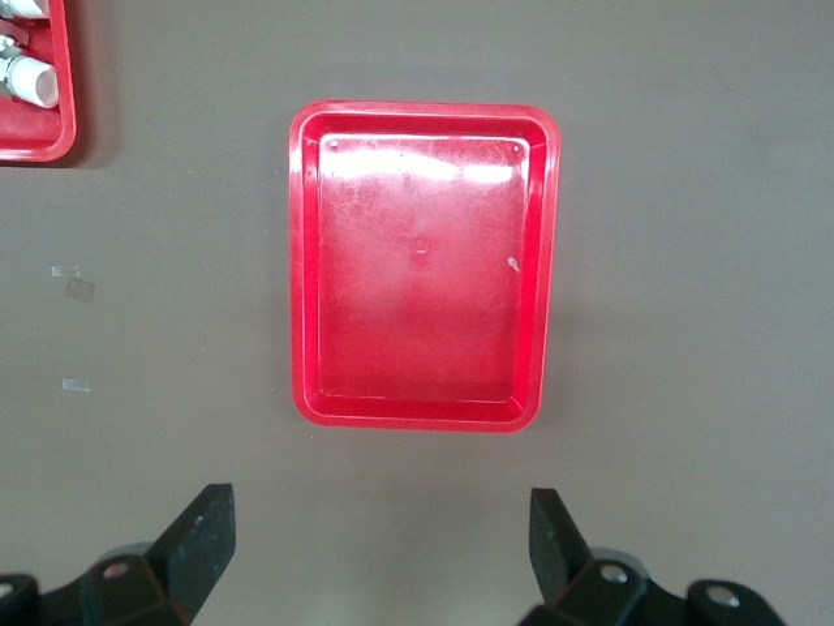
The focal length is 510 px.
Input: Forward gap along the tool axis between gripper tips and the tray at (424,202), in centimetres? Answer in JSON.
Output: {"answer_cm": 38.2}
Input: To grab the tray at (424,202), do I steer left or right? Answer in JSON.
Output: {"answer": "right"}
